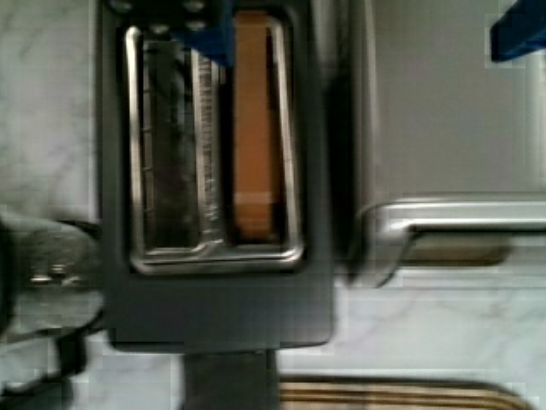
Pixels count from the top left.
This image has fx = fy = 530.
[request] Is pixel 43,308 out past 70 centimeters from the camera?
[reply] no
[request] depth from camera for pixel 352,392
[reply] The depth is 44.3 centimeters.
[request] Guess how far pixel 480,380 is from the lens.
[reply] Roughly 44.8 centimeters.
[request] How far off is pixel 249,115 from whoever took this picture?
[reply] About 27.4 centimeters.
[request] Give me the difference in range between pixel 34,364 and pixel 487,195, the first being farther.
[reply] Roughly 19.6 centimeters farther from the camera.
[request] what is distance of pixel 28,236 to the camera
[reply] It's 32.4 centimeters away.
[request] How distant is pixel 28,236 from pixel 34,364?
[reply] Around 19.1 centimeters, point to point.
